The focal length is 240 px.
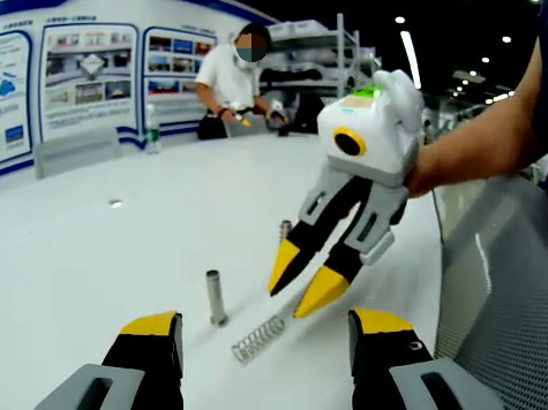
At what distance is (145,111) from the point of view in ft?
6.670

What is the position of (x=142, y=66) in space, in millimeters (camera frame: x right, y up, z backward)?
(-1240, 1329, -1812)

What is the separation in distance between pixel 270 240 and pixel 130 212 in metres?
0.279

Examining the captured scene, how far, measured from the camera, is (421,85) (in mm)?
3834

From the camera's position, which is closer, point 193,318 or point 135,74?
point 193,318

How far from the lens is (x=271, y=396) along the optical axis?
0.451 feet

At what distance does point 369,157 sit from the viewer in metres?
0.167

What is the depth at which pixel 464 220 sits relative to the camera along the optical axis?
308mm

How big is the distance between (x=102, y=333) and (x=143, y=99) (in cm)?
239.9

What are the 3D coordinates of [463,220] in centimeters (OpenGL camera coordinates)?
(30.8, -2.7, -31.0)

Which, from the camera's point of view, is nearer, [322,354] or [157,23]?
[322,354]

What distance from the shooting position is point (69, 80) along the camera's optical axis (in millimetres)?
1285

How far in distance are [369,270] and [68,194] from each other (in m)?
0.721

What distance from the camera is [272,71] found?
247.4cm

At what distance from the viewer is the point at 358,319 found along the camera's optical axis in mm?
94

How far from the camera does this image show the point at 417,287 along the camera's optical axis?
0.812ft

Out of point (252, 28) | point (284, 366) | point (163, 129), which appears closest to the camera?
point (284, 366)

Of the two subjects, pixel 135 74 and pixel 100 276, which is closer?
pixel 100 276

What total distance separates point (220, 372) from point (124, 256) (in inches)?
8.54

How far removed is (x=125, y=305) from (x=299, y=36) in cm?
274.9

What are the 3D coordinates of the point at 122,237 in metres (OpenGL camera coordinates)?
(-0.234, -0.053, -0.327)

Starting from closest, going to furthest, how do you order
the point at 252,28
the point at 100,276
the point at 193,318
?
the point at 193,318 → the point at 100,276 → the point at 252,28

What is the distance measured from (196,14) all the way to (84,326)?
118.28 inches
